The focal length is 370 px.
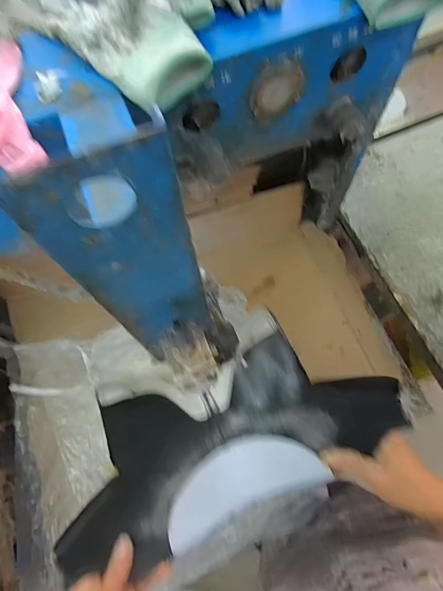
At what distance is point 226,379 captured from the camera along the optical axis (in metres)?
0.45

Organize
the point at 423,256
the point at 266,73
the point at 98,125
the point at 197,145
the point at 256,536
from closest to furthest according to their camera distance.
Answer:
the point at 98,125 < the point at 266,73 < the point at 197,145 < the point at 256,536 < the point at 423,256

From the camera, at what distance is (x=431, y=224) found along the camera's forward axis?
66.8 cm

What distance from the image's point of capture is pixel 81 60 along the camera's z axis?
31.2 cm

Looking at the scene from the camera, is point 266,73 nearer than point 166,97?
No

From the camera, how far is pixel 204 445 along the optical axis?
0.43 meters

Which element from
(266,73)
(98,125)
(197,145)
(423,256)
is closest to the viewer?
(98,125)

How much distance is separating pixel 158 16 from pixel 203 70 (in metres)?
0.06

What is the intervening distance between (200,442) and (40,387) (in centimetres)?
36.4

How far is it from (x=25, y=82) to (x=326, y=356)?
1.950ft

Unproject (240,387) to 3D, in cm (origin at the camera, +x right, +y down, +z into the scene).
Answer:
(2.2, 10.7, 44.0)

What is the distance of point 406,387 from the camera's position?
0.65 meters

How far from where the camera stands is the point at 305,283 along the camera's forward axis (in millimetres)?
719

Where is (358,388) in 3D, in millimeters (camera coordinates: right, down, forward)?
(145, 98, 398)

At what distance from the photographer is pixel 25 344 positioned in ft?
2.18

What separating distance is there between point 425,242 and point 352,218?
13.3cm

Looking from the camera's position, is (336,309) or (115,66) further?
(336,309)

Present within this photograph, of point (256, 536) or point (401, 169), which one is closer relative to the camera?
point (256, 536)

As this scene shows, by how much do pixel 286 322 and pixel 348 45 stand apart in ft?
1.51

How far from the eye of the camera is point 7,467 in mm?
625

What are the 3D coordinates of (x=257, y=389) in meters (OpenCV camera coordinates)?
(0.041, 0.106, 0.424)

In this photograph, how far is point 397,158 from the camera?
71.6 centimetres

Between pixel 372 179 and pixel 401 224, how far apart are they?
3.98 inches
